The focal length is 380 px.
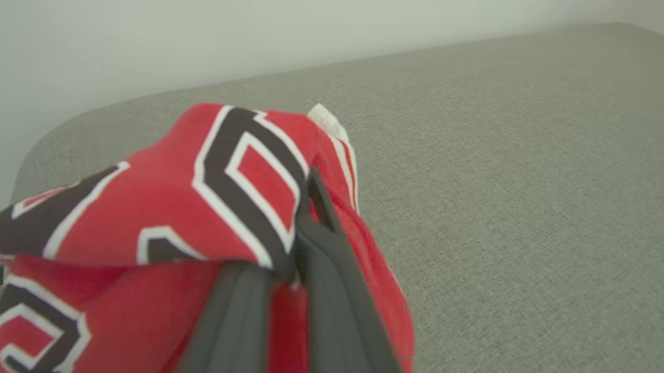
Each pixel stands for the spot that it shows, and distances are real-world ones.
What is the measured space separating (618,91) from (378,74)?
28.5cm

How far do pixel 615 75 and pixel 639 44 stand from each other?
14.3 cm

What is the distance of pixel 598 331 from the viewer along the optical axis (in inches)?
10.67

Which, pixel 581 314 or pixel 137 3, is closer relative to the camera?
pixel 581 314

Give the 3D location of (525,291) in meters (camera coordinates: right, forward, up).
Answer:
(0.128, 0.280, -0.070)

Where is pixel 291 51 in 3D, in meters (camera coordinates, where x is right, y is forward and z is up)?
(-0.048, 0.457, 0.167)

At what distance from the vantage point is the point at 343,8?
44.4 cm

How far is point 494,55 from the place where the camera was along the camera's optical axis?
0.50m

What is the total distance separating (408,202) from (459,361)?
0.12m

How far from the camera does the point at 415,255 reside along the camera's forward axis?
0.28 m

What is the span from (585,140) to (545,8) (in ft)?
0.98

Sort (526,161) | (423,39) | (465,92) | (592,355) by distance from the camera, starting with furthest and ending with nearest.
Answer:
(423,39) → (465,92) → (526,161) → (592,355)

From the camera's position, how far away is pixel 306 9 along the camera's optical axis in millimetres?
424

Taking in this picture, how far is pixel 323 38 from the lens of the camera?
1.521 feet

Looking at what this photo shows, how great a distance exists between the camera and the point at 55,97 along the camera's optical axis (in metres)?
0.36

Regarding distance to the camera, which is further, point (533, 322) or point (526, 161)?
point (526, 161)

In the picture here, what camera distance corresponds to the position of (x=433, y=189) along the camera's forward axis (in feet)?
1.07

